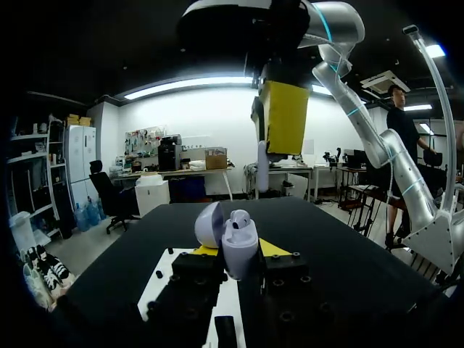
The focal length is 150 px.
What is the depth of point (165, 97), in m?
2.742
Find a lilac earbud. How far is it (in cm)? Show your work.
Pixel: (241, 219)
Opposite edges: (230, 219), (250, 219)
Apparent size = 250 - 230 = 20 px
Real size ≈ 1.5 cm
Depth = focal length · real size / apparent size = 150 · 1.5 / 20 = 11.2 cm
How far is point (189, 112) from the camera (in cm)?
285.1
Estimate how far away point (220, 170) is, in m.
2.426
